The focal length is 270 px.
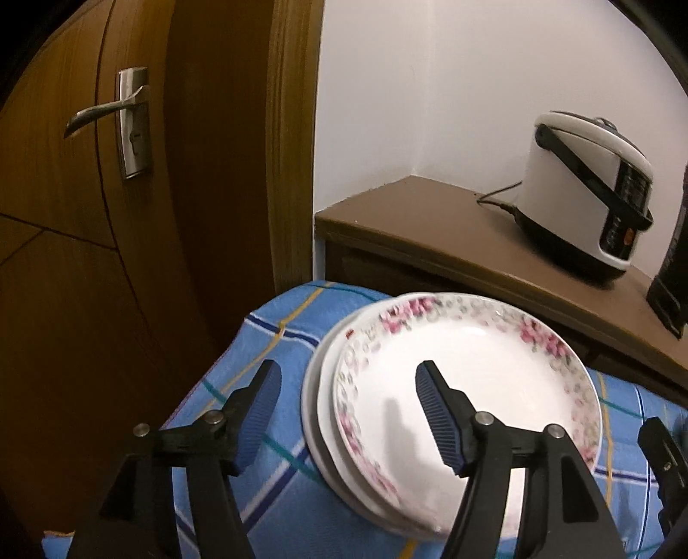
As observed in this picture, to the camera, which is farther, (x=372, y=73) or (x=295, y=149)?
(x=372, y=73)

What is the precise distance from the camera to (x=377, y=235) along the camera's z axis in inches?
10.83

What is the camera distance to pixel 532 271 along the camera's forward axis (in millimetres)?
234

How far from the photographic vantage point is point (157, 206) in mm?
290

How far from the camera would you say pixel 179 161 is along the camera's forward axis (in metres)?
0.257

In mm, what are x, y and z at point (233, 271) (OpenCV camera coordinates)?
(-139, -30, 303)

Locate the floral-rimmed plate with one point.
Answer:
[469,387]

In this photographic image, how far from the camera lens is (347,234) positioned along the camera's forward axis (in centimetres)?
29.2

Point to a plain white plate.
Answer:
(322, 413)

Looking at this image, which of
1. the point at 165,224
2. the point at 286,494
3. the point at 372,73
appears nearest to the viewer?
the point at 286,494

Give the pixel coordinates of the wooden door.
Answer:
(86, 258)

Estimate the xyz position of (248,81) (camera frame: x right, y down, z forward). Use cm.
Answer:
(-8.4, -18.4, 16.0)

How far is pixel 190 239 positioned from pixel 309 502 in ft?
1.175

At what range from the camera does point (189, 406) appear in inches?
6.42

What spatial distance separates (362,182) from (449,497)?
0.392 meters

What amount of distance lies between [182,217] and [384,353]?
33.1 cm

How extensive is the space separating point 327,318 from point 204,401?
4.85 inches

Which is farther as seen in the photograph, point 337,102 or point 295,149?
point 337,102

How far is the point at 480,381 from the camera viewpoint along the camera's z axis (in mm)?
162

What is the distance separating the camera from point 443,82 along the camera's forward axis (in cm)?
42.4
